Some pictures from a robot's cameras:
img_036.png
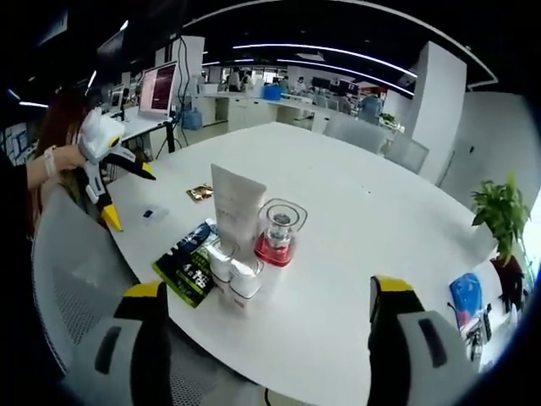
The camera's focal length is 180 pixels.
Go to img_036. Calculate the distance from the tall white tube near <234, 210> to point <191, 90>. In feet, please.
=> Around 13.3 ft, point to point.
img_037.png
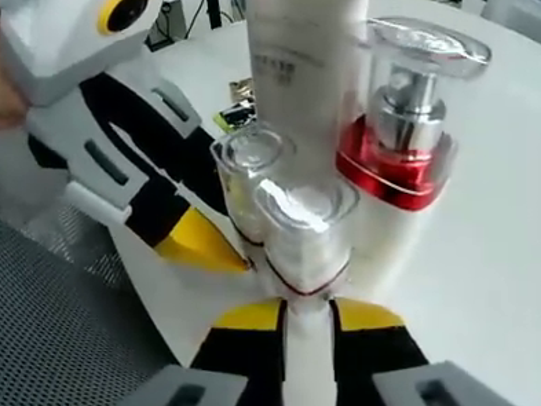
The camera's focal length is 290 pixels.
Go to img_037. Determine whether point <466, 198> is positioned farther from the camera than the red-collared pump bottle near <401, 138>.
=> yes
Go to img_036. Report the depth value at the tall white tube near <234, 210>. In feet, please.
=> 0.5 ft from the camera.
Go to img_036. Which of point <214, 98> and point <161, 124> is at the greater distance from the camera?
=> Looks like point <214, 98>.
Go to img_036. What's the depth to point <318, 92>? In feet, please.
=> 13.9 ft from the camera.
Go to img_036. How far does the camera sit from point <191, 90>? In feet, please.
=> Roughly 9.9 ft.
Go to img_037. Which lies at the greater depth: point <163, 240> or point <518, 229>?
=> Point <518, 229> is further away.
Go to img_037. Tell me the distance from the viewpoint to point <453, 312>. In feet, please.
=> I'd say 0.5 ft.
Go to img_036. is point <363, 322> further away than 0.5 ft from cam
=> yes
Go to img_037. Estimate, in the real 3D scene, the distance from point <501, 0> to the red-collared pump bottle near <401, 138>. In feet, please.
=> Close to 4.1 ft.
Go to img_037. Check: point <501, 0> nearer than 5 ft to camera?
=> yes
